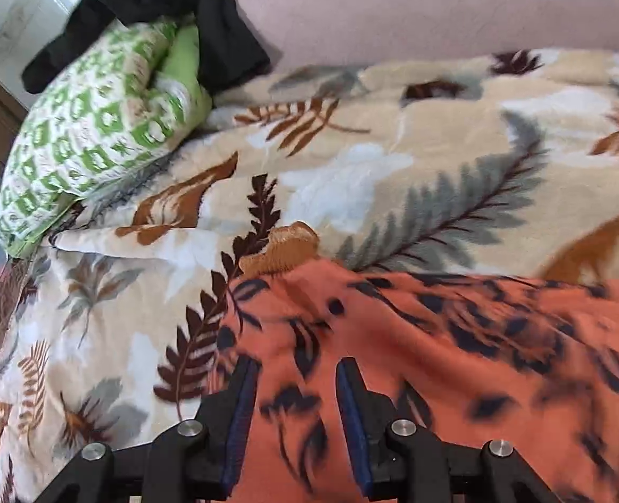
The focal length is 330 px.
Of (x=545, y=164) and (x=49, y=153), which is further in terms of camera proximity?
(x=49, y=153)

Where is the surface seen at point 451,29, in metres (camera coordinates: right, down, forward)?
(0.151, -0.237, 0.263)

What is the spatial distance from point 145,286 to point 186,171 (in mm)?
150

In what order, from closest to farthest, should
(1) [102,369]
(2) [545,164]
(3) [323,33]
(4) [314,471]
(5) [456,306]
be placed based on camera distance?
(4) [314,471], (5) [456,306], (2) [545,164], (1) [102,369], (3) [323,33]

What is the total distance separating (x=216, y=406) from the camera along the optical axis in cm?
8.9

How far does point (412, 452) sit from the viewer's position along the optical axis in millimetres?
66

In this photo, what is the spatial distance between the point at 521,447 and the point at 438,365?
0.054 metres

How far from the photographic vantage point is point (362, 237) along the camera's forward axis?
0.753ft

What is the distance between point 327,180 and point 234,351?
152mm

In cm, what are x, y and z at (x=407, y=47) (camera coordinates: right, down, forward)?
(10.8, -22.3, 29.4)

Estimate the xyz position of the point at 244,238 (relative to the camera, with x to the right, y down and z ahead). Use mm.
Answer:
(-54, -11, 268)

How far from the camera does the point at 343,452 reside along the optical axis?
11.5 cm

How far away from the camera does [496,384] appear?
0.114m

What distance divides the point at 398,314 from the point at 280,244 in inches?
3.14

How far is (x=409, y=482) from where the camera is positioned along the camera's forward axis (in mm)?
58

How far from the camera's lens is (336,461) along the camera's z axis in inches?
4.43

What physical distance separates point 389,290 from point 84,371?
315 millimetres

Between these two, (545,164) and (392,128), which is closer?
(545,164)

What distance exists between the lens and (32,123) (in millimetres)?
339

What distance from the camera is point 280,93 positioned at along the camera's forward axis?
1.165 ft

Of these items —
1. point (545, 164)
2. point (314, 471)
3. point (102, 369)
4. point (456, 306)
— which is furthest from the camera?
point (102, 369)

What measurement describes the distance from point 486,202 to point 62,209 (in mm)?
567
